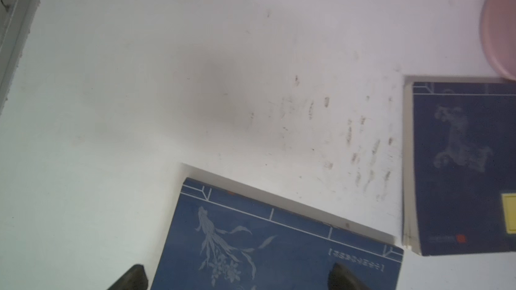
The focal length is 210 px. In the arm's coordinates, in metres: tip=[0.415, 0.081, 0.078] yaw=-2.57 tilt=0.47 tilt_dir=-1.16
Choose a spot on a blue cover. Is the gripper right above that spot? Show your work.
Blue cover: at (475, 122)
Going straight down, the gripper lands at: (233, 229)
Error right in the image ≈ 0.203 m
Error up in the image ≈ 0.077 m
Image right, in the arm's axes = (cos(yaw), sin(yaw)) = (cos(-2.57), sin(-2.57)) = (-0.841, -0.541)
Image up, in the arm's axes = (-sin(yaw), cos(yaw)) = (0.541, -0.841)
Move = error right · image right + error up · image up = 0.203 · (-0.841, -0.541) + 0.077 · (0.541, -0.841) = (-0.129, -0.175) m
New position = tip + move = (0.415, 0.081) + (-0.129, -0.175) = (0.286, -0.094) m
Distance to move = √((-0.129)² + (-0.175)²) = 0.217 m
Lined up (within 0.02 m)? 0.217 ≥ 0.02, so no
